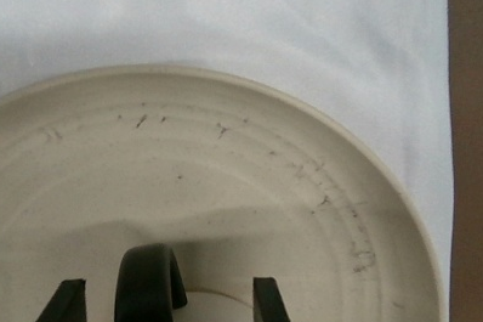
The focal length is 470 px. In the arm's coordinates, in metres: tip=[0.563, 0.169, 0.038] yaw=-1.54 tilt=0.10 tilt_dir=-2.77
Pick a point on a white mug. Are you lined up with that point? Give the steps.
White mug: pixel (216, 321)
Where the gripper would land: (168, 299)
Offset right in the image ≈ 0.018 m
Offset up in the image ≈ -0.015 m
Image right, in the arm's axes = (cos(yaw), sin(yaw)) = (cos(-1.54), sin(-1.54)) = (0.031, -1.000)
Image up, in the arm's axes = (-sin(yaw), cos(yaw)) = (1.000, 0.031)
Move = offset right × image right + offset up × image up = 0.018 × (0.031, -1.000) + (-0.015) × (1.000, 0.031) = (-0.014, -0.018) m
Goal = tip + move = (0.563, 0.169) + (-0.014, -0.018) = (0.549, 0.151) m
Length of the move = √((-0.014)² + (-0.018)²) = 0.023 m
Lined up (within 0.02 m)? 0.023 ≥ 0.02, so no
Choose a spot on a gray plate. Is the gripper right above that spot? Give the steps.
Gray plate: pixel (148, 164)
Where the gripper would land: (168, 299)
Offset right in the image ≈ -0.008 m
Offset up in the image ≈ 0.040 m
Image right, in the arm's axes = (cos(yaw), sin(yaw)) = (cos(-1.54), sin(-1.54)) = (0.031, -1.000)
Image up, in the arm's axes = (-sin(yaw), cos(yaw)) = (1.000, 0.031)
Move = offset right × image right + offset up × image up = -0.008 × (0.031, -1.000) + 0.040 × (1.000, 0.031) = (0.040, 0.009) m
Goal = tip + move = (0.563, 0.169) + (0.040, 0.009) = (0.603, 0.178) m
Length of the move = √(0.040² + 0.009²) = 0.041 m
Lined up (within 0.02 m)? 0.041 ≥ 0.02, so no
